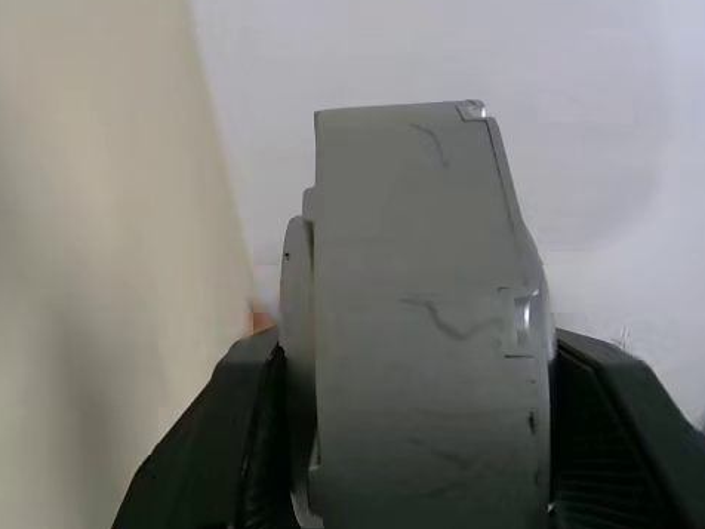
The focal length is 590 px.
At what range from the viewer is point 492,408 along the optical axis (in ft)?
0.236

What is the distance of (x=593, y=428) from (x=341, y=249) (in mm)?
40

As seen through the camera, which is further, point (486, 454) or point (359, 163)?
point (359, 163)

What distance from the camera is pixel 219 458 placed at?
6.5 cm

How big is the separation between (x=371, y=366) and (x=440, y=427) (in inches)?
0.45

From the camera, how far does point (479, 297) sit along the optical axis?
0.077m

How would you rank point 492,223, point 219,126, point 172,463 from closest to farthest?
point 172,463
point 492,223
point 219,126

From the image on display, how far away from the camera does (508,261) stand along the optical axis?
8.1 cm

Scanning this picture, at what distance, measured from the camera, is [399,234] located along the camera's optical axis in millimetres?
85

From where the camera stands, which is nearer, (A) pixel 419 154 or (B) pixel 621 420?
(B) pixel 621 420

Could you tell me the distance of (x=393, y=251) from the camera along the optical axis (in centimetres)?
8.2

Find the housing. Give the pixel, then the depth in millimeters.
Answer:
(422, 350), 73 millimeters

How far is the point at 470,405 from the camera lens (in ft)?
0.236

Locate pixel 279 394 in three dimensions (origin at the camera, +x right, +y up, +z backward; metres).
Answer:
(-0.010, -0.019, -0.083)

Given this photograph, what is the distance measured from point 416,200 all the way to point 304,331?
26 millimetres

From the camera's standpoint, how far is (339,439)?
7.2cm

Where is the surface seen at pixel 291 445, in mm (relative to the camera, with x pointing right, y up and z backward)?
(-9, -26, -85)
